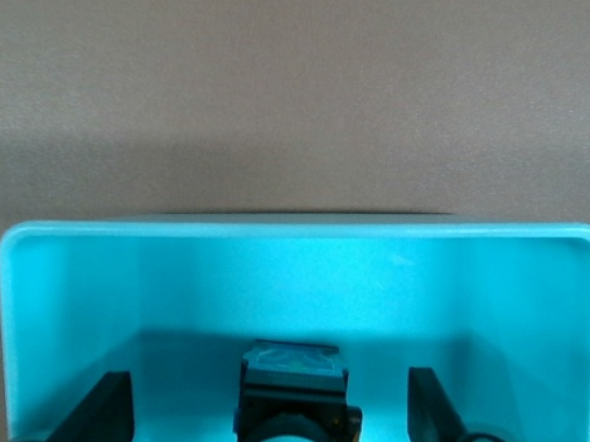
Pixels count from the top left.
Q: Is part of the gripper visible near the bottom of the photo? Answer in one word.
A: Yes
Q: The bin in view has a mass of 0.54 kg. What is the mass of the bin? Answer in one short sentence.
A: The bin has a mass of 0.54 kg.
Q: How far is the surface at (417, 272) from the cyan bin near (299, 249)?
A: 1.9 inches
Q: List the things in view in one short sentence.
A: A bright blue bin, a grey-brown surface and black gripper parts are in view.
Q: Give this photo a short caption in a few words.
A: Gripper over a bright blue bin
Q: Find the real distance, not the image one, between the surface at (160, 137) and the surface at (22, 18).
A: 2.6 inches
